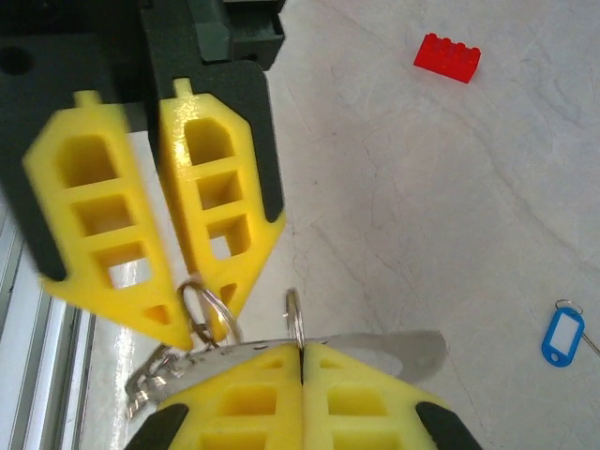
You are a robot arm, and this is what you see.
Q: To move the view from the red block at 446,58 over to the blue tag at 565,330, should the frame pan right or left?
A: right
Q: If someone said the blue tag at 565,330 is to the right of the red block at 446,58 in this photo, would they be right?
A: yes
